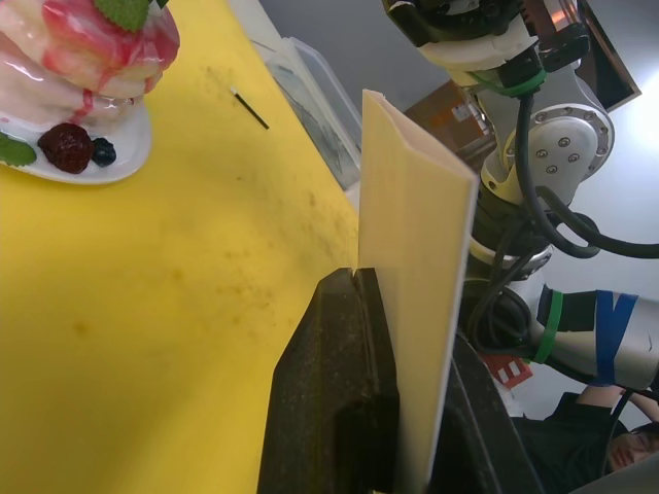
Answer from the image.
am i right that the short dark stick at column 250, row 108 is further from camera than the point at column 274, row 380
[A] No [B] Yes
[B] Yes
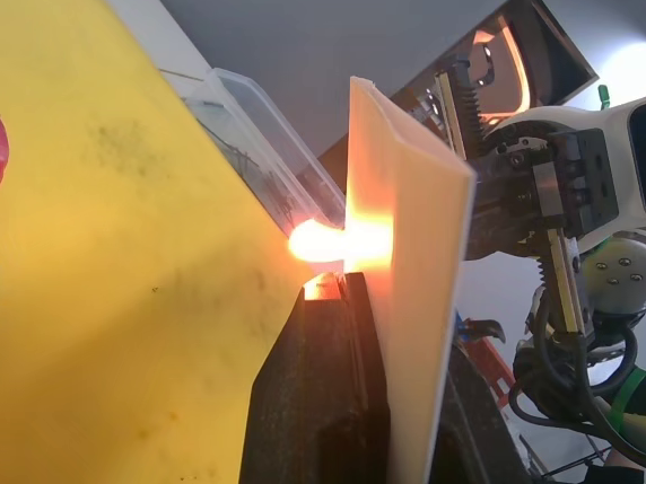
am i right that the point at column 10, row 302 is further from camera than the point at column 169, row 216
[A] Yes [B] No
[B] No
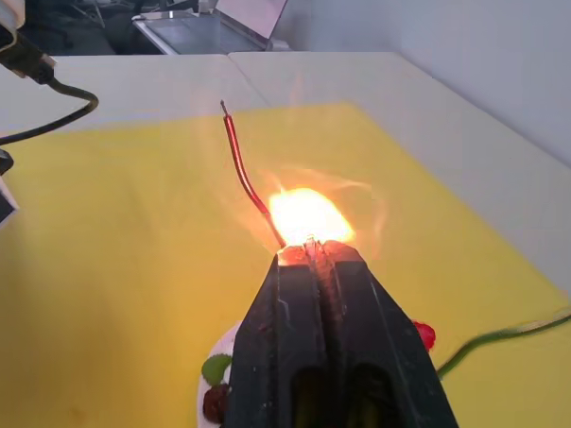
am i right that the point at column 2, row 53 is further from camera than the point at column 402, row 151
[A] No [B] Yes
[A] No
